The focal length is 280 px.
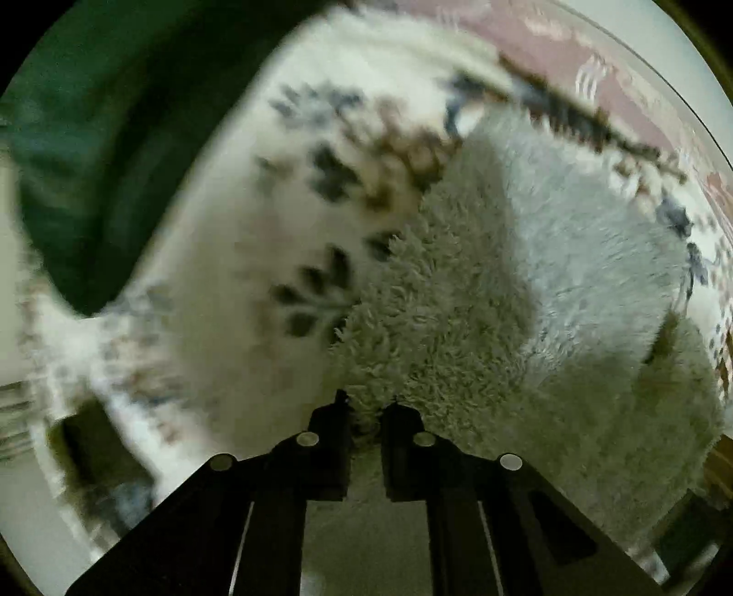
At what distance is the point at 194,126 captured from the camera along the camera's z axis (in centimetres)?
7.9

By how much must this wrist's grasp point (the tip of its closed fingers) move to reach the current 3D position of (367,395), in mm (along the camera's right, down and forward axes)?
(-1, -9, -39)

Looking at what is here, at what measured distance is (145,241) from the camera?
8.4cm

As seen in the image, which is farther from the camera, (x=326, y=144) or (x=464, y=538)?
(x=326, y=144)

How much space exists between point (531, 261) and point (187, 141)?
13.7 centimetres

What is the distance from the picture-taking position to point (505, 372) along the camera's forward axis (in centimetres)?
9.2

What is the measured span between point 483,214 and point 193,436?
132mm

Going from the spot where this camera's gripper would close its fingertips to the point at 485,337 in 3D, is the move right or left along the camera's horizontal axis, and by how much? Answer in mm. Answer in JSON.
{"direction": "right", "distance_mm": 40}

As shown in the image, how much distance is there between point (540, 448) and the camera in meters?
0.092

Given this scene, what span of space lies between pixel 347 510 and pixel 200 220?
11.7 centimetres

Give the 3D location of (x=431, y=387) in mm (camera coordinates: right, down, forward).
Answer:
(23, 26, 93)

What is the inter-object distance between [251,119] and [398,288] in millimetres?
77

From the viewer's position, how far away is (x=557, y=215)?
8.4 centimetres

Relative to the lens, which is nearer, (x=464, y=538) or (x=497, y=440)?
(x=464, y=538)

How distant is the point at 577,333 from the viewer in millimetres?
89

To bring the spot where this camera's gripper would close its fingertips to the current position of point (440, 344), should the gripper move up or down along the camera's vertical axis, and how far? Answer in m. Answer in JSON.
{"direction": "up", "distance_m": 0.025}

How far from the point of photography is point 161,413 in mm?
87

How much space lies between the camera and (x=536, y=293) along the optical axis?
89 mm

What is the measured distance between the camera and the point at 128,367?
8.9cm

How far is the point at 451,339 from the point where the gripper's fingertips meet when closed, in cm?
5.4

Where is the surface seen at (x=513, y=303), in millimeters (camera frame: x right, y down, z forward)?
(52, -2, 90)

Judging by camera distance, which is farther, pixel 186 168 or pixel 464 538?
pixel 186 168

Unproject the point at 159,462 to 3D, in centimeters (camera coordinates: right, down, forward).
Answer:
(-9.5, 7.0, 9.1)

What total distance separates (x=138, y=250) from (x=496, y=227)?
13.6 cm

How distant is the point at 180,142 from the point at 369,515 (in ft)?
0.542
